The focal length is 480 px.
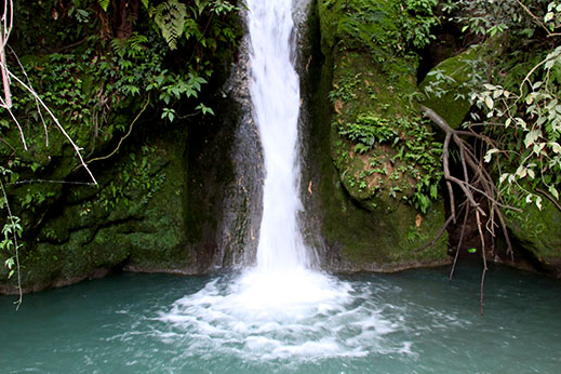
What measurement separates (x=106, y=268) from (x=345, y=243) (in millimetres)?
3600

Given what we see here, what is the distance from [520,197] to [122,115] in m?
5.79

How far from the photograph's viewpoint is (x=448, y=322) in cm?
557

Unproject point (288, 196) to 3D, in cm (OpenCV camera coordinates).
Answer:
(14, 15, 796)

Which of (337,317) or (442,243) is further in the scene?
(442,243)

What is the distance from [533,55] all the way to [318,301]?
4514 millimetres

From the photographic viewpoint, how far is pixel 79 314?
19.8 feet

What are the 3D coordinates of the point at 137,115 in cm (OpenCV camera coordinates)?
(-200, -101, 690)

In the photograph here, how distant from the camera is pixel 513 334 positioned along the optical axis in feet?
17.2

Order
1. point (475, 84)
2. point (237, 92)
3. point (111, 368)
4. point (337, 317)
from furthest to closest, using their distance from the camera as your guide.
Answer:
point (237, 92) → point (475, 84) → point (337, 317) → point (111, 368)

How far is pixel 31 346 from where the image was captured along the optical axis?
5265 millimetres

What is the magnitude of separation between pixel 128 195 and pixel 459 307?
494cm

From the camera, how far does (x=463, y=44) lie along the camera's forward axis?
816cm

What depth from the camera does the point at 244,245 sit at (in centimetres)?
778

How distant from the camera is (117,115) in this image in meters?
6.84

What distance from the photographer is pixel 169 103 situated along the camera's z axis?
23.0 ft

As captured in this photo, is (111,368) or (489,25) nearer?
(111,368)

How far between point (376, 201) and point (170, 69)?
3.58m

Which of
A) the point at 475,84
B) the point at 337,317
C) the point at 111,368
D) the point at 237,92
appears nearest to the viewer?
the point at 111,368

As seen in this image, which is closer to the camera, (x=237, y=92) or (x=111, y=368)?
(x=111, y=368)

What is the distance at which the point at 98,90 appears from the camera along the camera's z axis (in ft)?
22.0

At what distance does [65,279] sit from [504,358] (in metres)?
5.73

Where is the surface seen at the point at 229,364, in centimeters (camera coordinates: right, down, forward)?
(-50, 178, 489)
